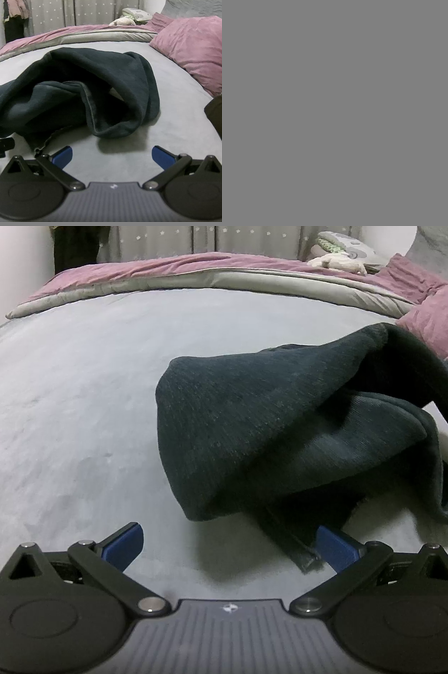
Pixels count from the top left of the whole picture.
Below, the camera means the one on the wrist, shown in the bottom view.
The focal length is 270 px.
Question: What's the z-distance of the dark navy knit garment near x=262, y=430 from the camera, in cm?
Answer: 11.0

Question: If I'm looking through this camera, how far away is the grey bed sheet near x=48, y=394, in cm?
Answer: 36.2

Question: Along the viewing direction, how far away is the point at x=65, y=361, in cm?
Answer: 44.2

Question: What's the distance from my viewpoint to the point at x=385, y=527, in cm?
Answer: 20.7

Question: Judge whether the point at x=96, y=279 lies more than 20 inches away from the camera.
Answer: Yep.

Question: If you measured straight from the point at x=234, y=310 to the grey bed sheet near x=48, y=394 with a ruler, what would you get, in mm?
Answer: 481

